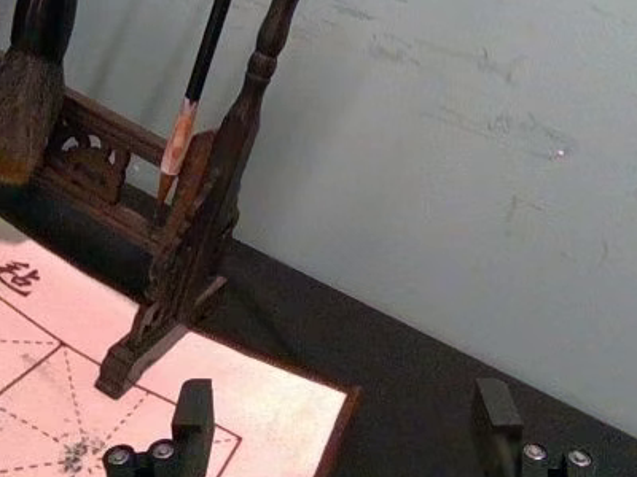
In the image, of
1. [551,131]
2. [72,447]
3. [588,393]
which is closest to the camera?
[72,447]

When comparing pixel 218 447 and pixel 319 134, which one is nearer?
pixel 218 447

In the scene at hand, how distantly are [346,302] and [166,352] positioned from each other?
140 mm

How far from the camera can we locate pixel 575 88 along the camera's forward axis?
0.356 metres

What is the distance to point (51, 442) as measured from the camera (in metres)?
0.266

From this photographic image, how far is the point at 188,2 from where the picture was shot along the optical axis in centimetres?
40.3

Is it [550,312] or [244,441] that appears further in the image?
[550,312]

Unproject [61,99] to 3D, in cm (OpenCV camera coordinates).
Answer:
(-12.5, -6.8, 30.0)

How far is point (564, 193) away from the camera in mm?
375

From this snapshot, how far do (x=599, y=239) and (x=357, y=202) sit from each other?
0.151 meters

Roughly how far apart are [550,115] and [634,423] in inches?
8.39

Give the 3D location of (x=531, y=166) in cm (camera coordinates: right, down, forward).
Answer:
(12.8, -4.4, 37.5)

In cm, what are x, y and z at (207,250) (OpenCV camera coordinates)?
(-5.6, 0.6, 31.6)

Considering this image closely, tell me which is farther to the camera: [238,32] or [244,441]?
[238,32]

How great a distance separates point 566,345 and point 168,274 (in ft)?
0.866

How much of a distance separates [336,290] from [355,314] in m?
0.026

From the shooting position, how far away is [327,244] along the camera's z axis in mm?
431

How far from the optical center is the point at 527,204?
38.3cm

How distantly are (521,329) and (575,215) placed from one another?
0.277 feet

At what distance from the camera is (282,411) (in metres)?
0.324

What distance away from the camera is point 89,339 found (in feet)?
1.058

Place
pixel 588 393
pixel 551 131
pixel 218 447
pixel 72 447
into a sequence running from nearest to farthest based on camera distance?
1. pixel 72 447
2. pixel 218 447
3. pixel 551 131
4. pixel 588 393

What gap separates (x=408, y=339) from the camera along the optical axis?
1.364 feet
